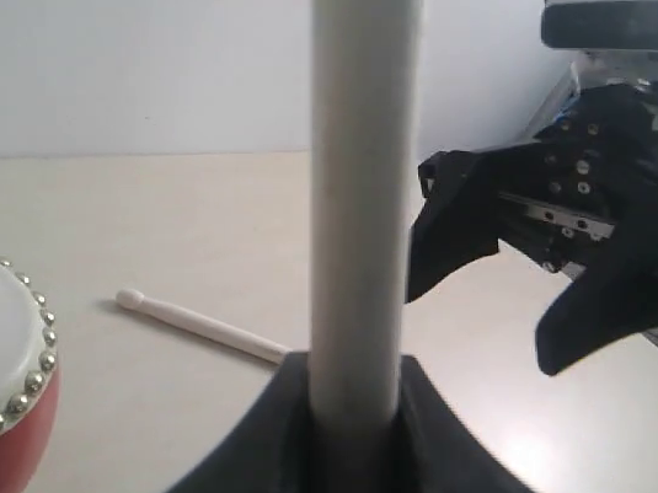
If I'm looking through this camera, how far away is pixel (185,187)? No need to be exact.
About 630 millimeters
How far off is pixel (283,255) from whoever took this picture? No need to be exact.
About 608 millimeters
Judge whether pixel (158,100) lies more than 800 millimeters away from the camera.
No
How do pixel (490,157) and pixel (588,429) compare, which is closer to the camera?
Pixel (490,157)
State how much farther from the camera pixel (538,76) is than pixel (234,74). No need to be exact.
About 569 millimeters
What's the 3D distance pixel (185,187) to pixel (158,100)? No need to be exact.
About 90 millimeters
